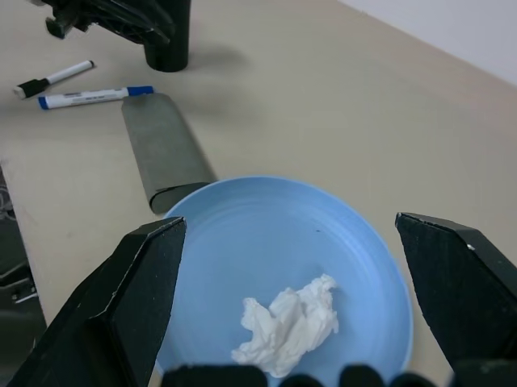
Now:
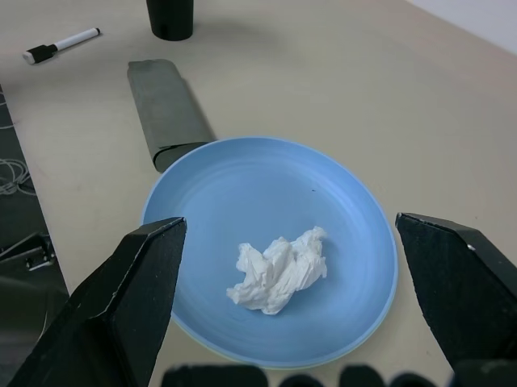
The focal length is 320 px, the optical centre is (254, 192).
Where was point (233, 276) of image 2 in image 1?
[238, 333]
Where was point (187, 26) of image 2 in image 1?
[182, 57]
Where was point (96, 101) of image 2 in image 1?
[89, 138]
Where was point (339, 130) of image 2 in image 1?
[340, 164]
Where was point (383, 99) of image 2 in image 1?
[382, 130]
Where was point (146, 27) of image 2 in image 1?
[140, 58]
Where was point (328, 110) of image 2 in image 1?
[328, 143]
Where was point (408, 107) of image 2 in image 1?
[407, 138]
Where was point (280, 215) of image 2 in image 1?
[285, 261]
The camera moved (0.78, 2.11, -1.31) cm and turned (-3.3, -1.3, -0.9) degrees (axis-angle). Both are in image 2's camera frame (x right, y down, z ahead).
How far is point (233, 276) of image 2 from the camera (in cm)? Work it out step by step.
Same point in image 1: (238, 333)
Lens distortion: small
Corrected for the turn = (238, 333) rotated by (3.3, 1.3, 0.9) degrees = (244, 311)
Parallax in y = 311 - 276 = 35 px
Pixels from centre = 311 - 192 = 119 px
Depth = (focal length * move down - pixels from centre * move ahead) / parallax = (320 * 2.11 - 119 * (-1.31)) / 35 = (675.2 - (-155.89)) / 35 = 831.09 / 35 = 23.7 cm
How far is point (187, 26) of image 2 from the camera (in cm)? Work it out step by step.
Same point in image 1: (182, 57)
Lens distortion: small
Corrected for the turn = (182, 57) rotated by (3.3, 1.3, 0.9) degrees = (190, 34)
Parallax in y = 34 - 26 = 8 px, too small to triangulate
Depth by eye: about 45.8 cm
